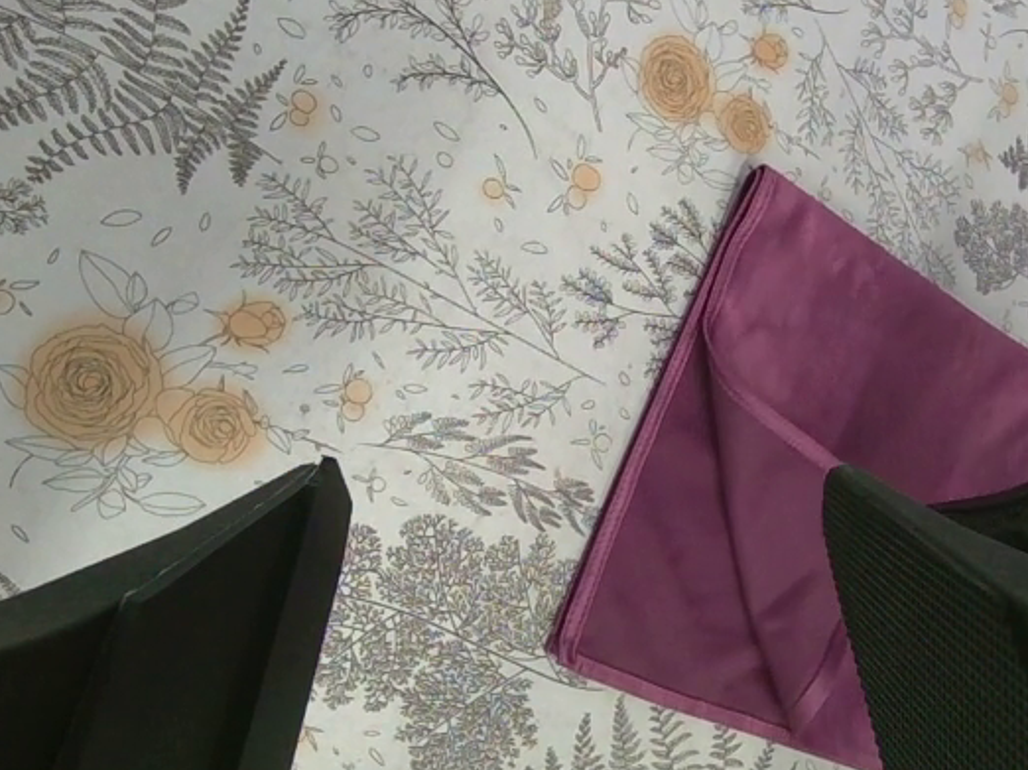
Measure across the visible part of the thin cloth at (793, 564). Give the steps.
Actual span ≈ 24.4 cm
Edge pixels: (724, 724), (919, 276)
Span in the image = √((919 - 724)² + (724 - 276)²) = 489 px
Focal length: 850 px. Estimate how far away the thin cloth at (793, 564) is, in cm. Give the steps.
Depth = focal length × actual span / span in the image = 850 × 24.4 / 489 = 42.4 cm
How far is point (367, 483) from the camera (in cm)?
32.6
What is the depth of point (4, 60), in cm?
27.3
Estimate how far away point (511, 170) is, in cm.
34.8
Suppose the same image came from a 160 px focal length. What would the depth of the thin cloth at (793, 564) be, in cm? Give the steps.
Depth = focal length × actual span / span in the image = 160 × 24.4 / 489 = 8.0 cm
